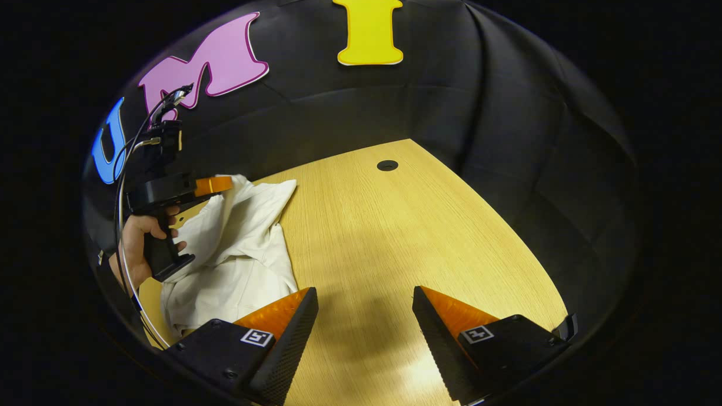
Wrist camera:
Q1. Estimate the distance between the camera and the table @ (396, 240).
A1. about 30.0 centimeters

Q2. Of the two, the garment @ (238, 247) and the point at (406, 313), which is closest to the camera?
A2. the point at (406, 313)

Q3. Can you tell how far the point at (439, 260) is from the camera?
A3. about 25.6 centimeters

